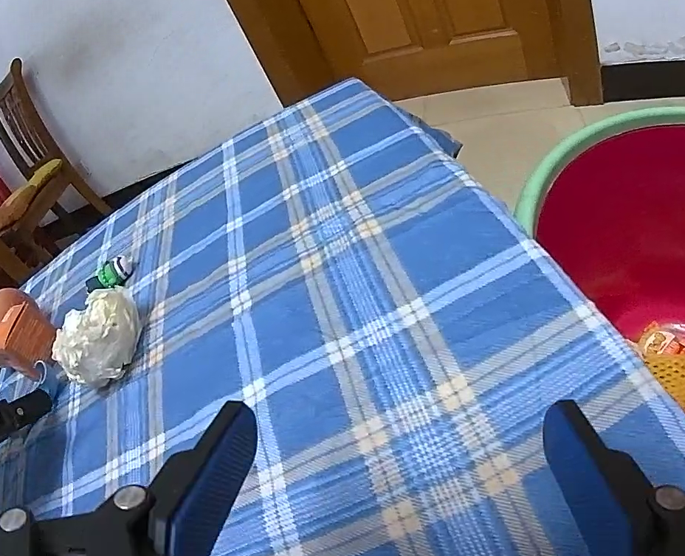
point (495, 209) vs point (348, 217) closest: point (495, 209)
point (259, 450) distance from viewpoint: 18.8cm
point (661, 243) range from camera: 31.0cm
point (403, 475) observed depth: 15.4cm
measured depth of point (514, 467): 13.9cm
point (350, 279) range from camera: 23.3cm
